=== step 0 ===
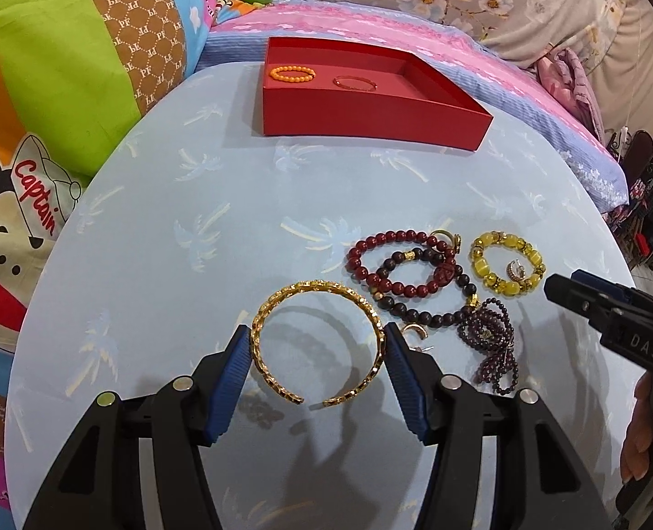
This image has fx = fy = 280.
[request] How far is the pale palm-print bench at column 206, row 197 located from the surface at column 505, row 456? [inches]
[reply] Approx. 8.5 inches.
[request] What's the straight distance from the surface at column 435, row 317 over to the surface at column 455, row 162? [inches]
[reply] Approx. 7.1 inches.
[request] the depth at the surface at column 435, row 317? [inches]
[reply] Approx. 6.0 inches.
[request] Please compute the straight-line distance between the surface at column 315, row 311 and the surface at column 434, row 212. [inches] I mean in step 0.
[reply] Approx. 4.9 inches.
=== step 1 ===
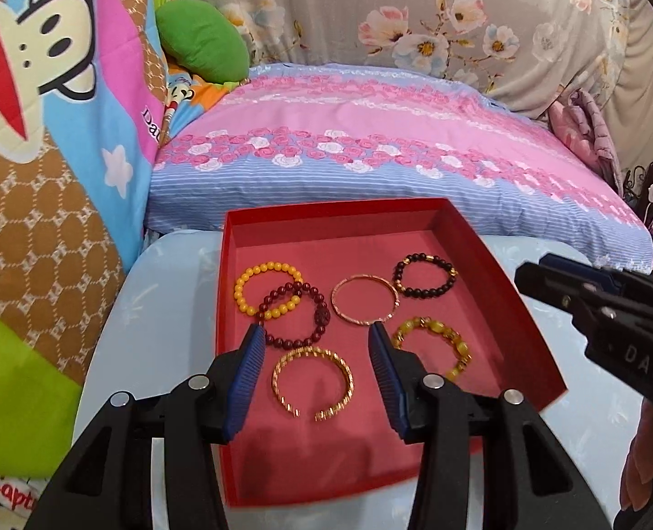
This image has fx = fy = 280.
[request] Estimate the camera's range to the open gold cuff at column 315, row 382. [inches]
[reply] Approx. 7.7 inches.
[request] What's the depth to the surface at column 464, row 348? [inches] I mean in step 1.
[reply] Approx. 8.4 inches.
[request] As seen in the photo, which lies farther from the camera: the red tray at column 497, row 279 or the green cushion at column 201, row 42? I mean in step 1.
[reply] The green cushion.
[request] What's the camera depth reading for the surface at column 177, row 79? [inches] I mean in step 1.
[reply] Approx. 18.6 inches.
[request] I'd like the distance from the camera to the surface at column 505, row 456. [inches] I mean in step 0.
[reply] Approx. 2.1 inches.
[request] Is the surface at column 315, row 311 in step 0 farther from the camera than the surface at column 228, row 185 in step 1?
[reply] Nope.
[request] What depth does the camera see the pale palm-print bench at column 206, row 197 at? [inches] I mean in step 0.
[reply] Approx. 7.2 inches.
